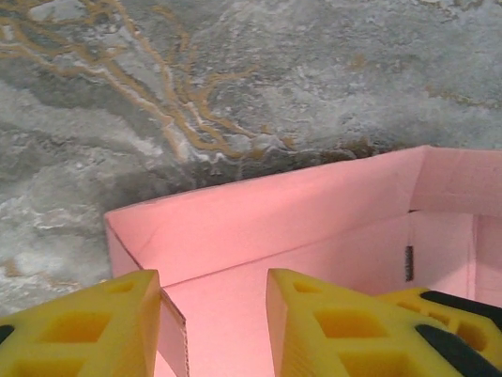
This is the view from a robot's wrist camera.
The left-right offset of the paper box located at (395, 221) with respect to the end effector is 0.091 m right.
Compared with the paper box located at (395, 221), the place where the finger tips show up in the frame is lower.
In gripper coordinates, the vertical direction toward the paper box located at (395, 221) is down.
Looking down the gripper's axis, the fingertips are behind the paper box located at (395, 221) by 0.081 m.
